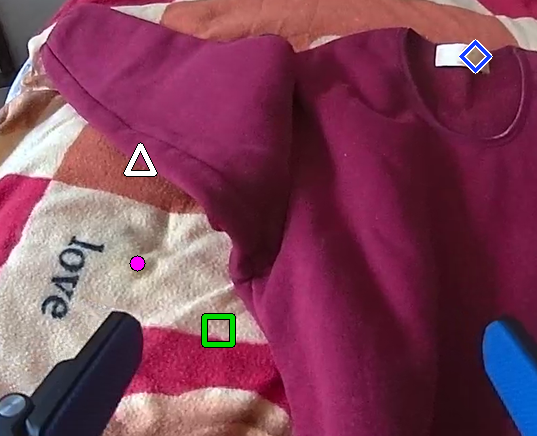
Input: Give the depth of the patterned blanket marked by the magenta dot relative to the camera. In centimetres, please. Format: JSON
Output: {"answer_cm": 23.8}
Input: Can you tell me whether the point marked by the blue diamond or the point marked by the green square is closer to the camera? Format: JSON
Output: {"answer": "point marked by the green square"}
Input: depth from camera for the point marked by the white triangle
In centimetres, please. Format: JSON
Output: {"answer_cm": 23.6}
